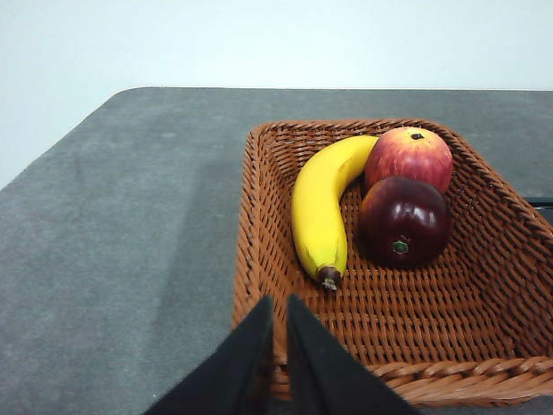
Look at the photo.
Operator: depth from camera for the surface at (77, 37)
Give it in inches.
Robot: I'd estimate 26.2 in.
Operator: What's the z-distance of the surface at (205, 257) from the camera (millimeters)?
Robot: Somewhere near 327 mm.
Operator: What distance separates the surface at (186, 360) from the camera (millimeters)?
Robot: I'd estimate 246 mm.
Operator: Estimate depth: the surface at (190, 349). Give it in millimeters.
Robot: Depth: 253 mm.
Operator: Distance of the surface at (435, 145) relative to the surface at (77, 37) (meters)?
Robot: That's roughly 0.608 m.
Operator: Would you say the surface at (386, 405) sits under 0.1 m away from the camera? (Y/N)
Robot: Y
